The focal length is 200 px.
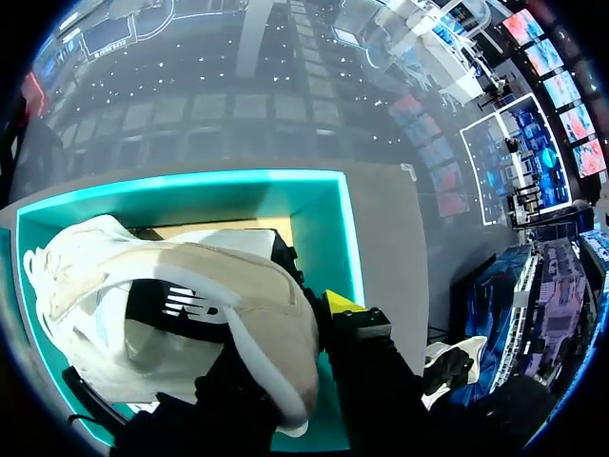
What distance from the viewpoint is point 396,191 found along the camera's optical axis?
14.24 inches

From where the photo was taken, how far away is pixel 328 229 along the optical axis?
16.8 cm

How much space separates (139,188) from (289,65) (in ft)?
1.282

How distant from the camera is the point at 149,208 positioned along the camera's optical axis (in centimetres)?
13.8

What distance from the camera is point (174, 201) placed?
0.134 m

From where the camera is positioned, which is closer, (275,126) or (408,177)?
(275,126)

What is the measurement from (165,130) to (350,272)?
31.7cm

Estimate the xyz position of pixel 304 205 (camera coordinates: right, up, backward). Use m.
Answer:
(-0.004, 0.015, -0.214)

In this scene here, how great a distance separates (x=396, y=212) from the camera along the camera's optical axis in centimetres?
35.2

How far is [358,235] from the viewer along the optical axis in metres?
0.312

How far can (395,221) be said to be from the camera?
0.347m

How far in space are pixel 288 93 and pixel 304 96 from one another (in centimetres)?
2.9

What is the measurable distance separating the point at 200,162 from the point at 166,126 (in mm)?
96

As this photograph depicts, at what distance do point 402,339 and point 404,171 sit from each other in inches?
13.49

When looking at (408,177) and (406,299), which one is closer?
(406,299)

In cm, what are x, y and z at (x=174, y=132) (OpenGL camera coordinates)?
(-20.2, 13.1, -23.5)

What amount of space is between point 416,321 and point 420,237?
176 millimetres

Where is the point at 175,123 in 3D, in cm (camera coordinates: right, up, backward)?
(-20.6, 14.9, -23.7)

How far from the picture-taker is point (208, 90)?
263 millimetres

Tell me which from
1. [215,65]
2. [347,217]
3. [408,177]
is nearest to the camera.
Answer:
[347,217]

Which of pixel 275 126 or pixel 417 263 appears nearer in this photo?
pixel 275 126

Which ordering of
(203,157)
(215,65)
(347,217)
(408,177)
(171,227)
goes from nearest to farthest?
(347,217), (171,227), (203,157), (215,65), (408,177)

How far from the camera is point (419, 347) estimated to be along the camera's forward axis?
0.328m
